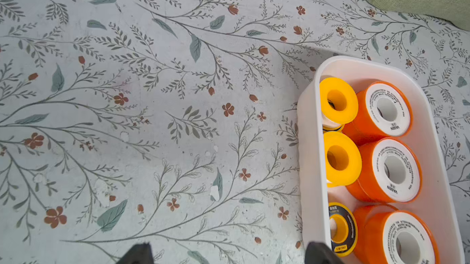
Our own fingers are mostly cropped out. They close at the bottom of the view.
[request] How far ahead, along the approach direction, is the plain yellow spool at (x=343, y=163) from the gripper fingers?
a. 3 inches
b. 6 inches
[reply] b
[request] How should I move, left or right, to get my gripper in line with the plain yellow spool at (x=343, y=163)?
a. right
b. left
[reply] a
